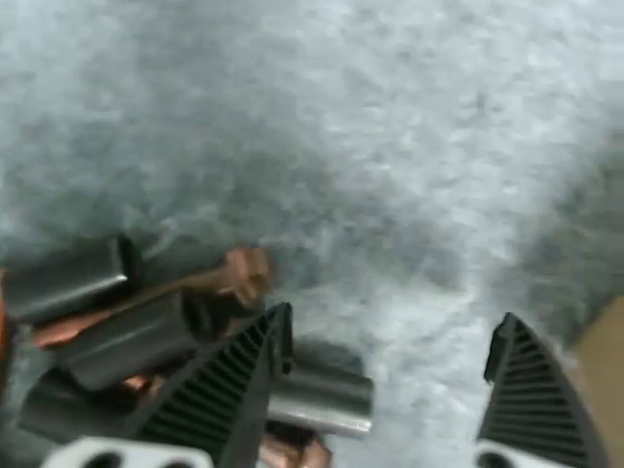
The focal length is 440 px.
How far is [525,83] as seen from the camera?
0.146 meters

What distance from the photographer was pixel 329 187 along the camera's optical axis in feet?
0.467

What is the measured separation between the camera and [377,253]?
14.2 cm

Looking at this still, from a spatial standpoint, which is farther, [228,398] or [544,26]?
[544,26]

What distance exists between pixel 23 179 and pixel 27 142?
12 millimetres

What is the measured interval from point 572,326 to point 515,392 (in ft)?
0.223

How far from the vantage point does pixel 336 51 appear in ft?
0.470

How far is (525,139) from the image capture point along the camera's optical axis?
14.5 centimetres

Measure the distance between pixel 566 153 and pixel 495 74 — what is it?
3.5 centimetres

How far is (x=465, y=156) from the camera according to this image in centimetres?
14.4

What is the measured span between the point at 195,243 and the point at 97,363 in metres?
0.043

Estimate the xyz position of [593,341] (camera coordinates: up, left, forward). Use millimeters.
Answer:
(-33, -82, 135)

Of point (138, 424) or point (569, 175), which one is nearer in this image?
point (138, 424)

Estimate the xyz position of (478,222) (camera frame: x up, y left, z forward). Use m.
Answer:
(0.004, -0.051, 0.144)

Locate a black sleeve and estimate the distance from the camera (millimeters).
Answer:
(326, 394), 130 millimeters

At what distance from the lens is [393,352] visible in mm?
142

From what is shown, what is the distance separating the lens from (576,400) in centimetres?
8.6
